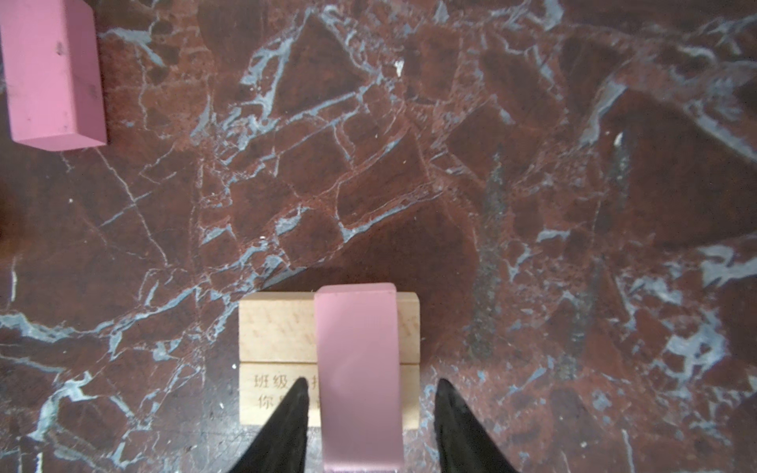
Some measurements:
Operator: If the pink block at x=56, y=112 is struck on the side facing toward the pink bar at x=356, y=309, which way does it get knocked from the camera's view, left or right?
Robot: Left.
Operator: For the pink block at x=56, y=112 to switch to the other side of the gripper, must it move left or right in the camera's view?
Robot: Right.
